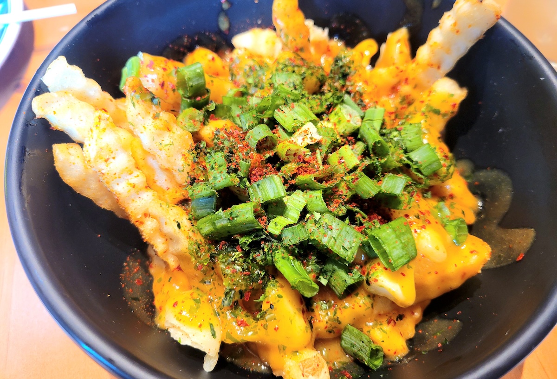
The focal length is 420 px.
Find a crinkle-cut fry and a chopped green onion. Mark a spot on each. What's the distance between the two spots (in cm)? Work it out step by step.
Crinkle-cut fry: at (138, 192), depth ≈ 12.8 cm
Chopped green onion: at (229, 222), depth ≈ 12.6 cm
Gap in the image plane ≈ 2.9 cm
Depth gap = 12.8 − 12.6 = 0.2 cm
Straight-line distance = √(gap in the image plane² + depth gap²) = √(2.9² + 0.2²) = 2.9 cm
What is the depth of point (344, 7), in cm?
17.7
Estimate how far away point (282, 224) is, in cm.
12.6
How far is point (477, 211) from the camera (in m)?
0.154
